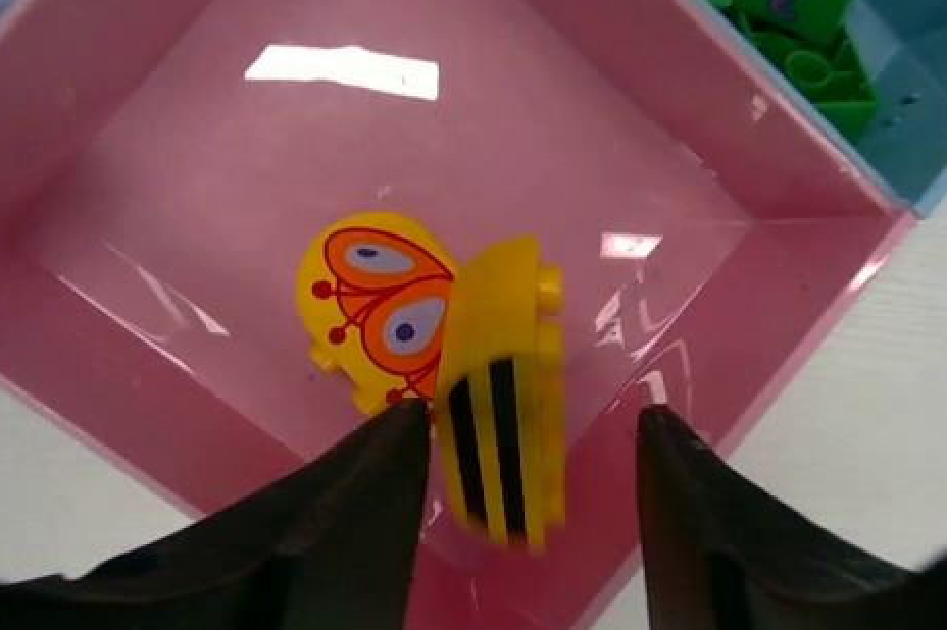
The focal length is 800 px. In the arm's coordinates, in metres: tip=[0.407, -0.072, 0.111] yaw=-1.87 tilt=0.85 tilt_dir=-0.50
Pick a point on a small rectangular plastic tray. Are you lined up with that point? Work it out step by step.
Small rectangular plastic tray: at (305, 25)
Spot straight below the gripper: (527, 419)
Error right in the image ≈ -0.046 m
Error up in the image ≈ 0.096 m
Image right, in the arm's axes = (cos(yaw), sin(yaw)) = (cos(-1.87), sin(-1.87)) = (-0.295, -0.956)
Image up, in the arm's axes = (-sin(yaw), cos(yaw)) = (0.956, -0.295)
Move = error right · image right + error up · image up = -0.046 · (-0.295, -0.956) + 0.096 · (0.956, -0.295) = (0.105, 0.016) m
Goal = tip + move = (0.407, -0.072) + (0.105, 0.016) = (0.512, -0.056) m
Distance to move = √(0.105² + 0.016²) = 0.106 m
Lined up (within 0.02 m)? 0.106 ≥ 0.02, so no
